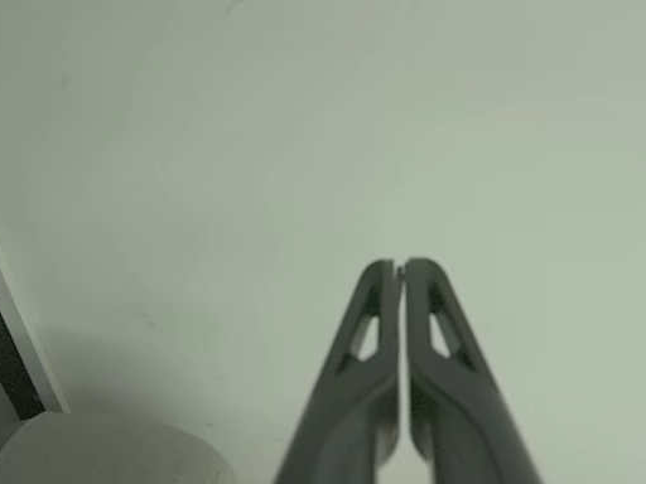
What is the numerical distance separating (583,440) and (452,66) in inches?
20.40

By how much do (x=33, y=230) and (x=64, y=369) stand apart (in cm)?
24.2

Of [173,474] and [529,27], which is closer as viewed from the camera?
[529,27]

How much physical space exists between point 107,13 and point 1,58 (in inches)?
4.80

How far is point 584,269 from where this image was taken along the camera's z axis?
0.648 m

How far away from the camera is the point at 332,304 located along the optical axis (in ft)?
2.391

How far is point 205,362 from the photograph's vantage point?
32.42 inches

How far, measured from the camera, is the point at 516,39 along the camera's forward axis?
0.500m

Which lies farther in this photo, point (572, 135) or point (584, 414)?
point (584, 414)

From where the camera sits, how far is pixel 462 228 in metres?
0.635

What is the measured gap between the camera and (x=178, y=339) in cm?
80.3

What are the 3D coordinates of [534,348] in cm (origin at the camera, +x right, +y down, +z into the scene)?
(25.1, 12.8, 73.4)

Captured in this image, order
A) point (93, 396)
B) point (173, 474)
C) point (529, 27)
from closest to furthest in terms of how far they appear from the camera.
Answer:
1. point (529, 27)
2. point (173, 474)
3. point (93, 396)

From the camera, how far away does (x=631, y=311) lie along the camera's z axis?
67.5 centimetres

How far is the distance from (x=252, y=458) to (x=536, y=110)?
0.669 meters

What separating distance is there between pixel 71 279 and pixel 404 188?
16.28 inches

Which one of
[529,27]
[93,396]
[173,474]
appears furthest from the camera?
[93,396]

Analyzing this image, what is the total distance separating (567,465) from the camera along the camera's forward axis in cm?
78.6

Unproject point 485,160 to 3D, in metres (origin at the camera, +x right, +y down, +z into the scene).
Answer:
(0.154, -0.078, 0.579)

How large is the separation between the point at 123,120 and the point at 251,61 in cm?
14.7

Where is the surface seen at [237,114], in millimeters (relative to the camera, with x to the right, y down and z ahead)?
(-80, -121, 582)

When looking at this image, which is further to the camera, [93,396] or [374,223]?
[93,396]

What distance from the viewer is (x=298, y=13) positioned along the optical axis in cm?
51.1
